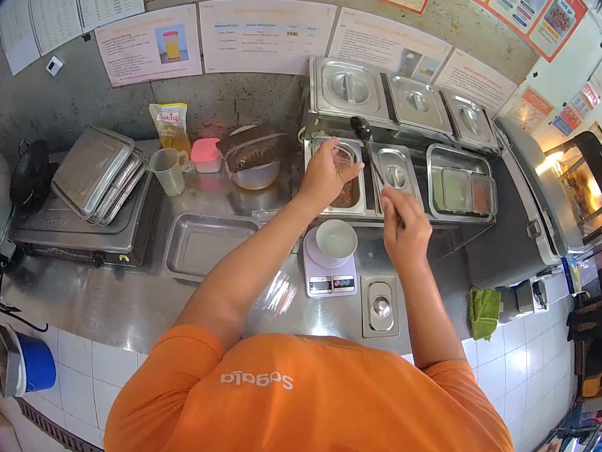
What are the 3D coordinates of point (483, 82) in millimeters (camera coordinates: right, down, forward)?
(541, -435, 504)

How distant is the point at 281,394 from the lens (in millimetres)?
186

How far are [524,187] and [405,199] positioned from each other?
0.53 m

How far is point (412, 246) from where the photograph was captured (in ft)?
1.02

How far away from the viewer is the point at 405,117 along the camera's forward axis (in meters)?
0.49

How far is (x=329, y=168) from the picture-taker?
1.346 ft

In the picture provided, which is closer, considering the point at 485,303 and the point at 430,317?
the point at 430,317

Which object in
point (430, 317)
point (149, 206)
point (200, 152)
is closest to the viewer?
point (430, 317)

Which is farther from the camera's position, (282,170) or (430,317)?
(282,170)

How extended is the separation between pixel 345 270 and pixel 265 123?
19.43 inches

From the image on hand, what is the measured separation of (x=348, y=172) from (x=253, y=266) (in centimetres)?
22.0

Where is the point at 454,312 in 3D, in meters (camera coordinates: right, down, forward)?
(0.549, 0.312, 0.734)

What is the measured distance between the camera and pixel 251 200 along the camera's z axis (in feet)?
2.81

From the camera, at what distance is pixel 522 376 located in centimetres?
126.4

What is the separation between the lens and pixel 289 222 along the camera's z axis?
39.3cm

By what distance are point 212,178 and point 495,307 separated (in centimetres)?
113.4

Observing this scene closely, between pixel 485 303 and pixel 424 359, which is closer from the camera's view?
pixel 424 359

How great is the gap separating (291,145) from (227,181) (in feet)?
0.85

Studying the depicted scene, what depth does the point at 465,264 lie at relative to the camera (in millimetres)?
749

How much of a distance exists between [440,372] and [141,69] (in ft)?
3.02

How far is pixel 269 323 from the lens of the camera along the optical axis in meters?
0.60

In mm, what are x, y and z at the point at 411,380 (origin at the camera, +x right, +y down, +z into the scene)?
(127, 180, 227)

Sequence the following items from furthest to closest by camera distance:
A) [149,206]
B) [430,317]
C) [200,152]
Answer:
1. [200,152]
2. [149,206]
3. [430,317]
